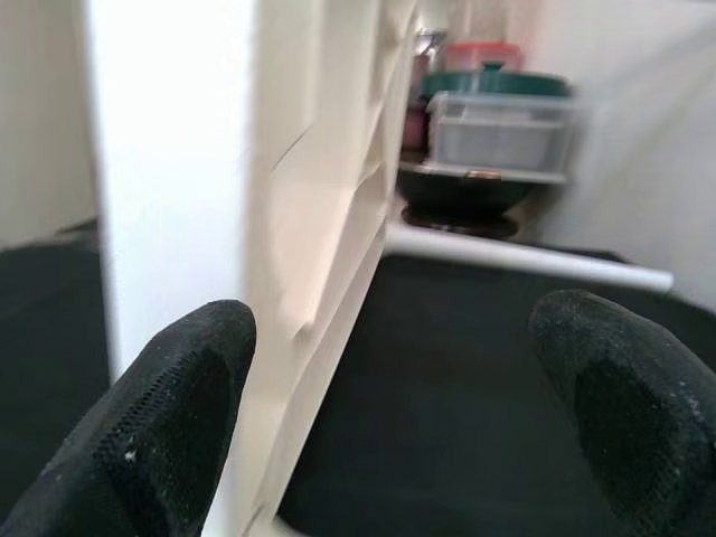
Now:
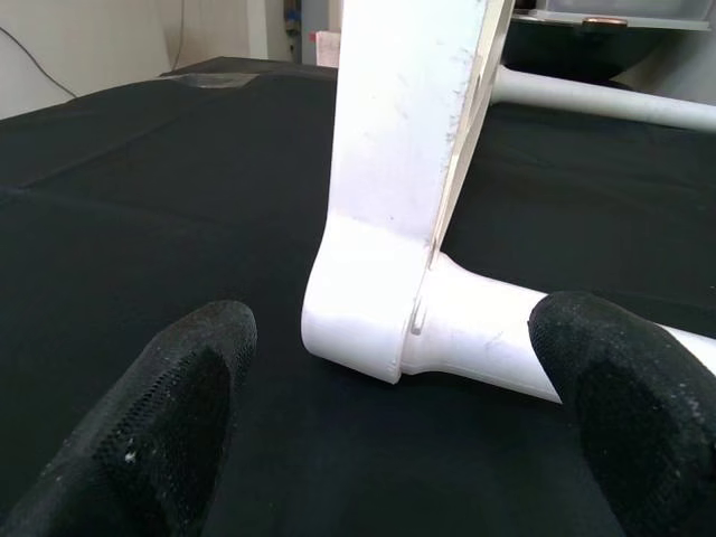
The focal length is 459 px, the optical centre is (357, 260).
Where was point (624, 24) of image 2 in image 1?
[498, 178]
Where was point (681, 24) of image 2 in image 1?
[544, 177]
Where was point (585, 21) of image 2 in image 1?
[468, 173]
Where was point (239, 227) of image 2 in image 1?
hidden
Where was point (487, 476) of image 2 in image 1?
out of view
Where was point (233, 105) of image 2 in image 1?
hidden
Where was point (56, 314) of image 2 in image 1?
out of view
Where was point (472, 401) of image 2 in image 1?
out of view
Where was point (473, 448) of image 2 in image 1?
out of view
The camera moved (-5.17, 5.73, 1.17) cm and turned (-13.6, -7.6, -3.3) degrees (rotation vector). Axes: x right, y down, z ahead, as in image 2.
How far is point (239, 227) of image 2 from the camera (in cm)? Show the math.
In image 1: hidden, so can't triangulate
Estimated depth ≈ 31.2 cm
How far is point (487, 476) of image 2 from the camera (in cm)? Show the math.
In image 1: out of view, so can't triangulate
Estimated depth ≈ 16.9 cm
